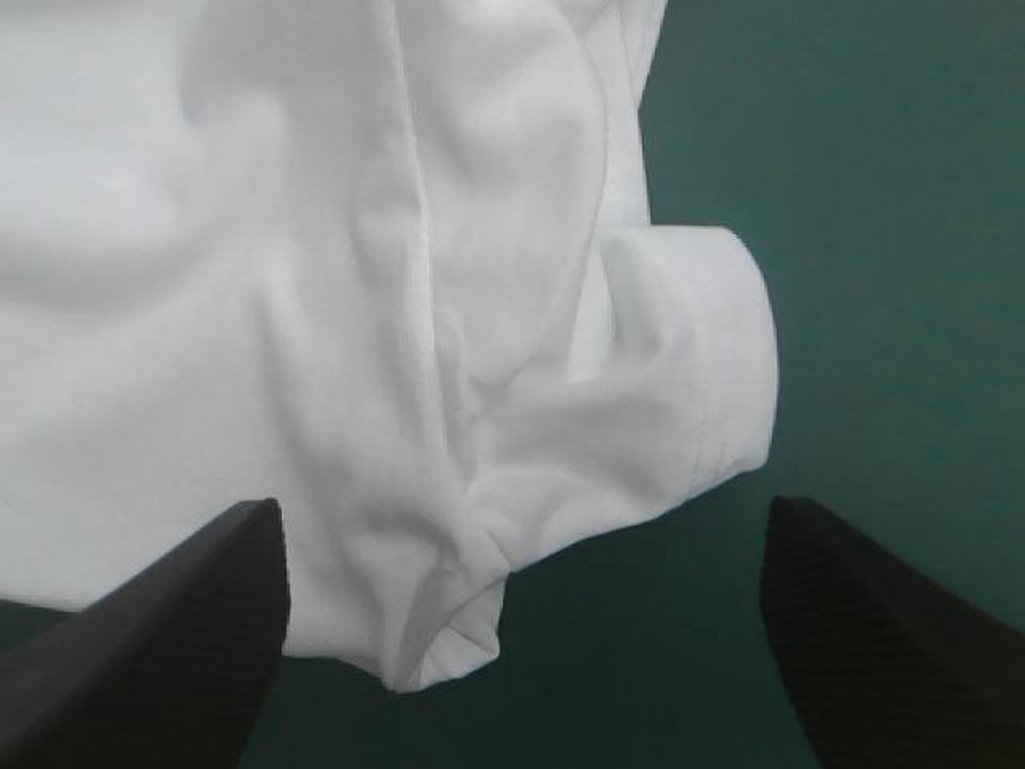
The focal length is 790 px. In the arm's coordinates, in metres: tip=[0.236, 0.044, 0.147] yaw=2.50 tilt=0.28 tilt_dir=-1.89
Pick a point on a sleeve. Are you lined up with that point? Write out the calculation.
Sleeve: pixel (692, 361)
Spot straight below the gripper: (534, 483)
Offset right in the picture ≈ 0.030 m
Offset up in the picture ≈ 0.027 m
Picture right, in the arm's axes = (cos(yaw), sin(yaw)) = (cos(2.50), sin(2.50)) = (-0.801, 0.598)
Picture up, in the arm's axes = (-sin(yaw), cos(yaw)) = (-0.598, -0.801)
Move = offset right · picture right + offset up · picture up = 0.030 · (-0.801, 0.598) + 0.027 · (-0.598, -0.801) = (-0.040, -0.004) m
Goal = tip + move = (0.236, 0.044) + (-0.040, -0.004) = (0.196, 0.040) m
Distance to move = √((-0.040)² + (-0.004)²) = 0.040 m
Lined up (within 0.02 m)? 0.040 ≥ 0.02, so no
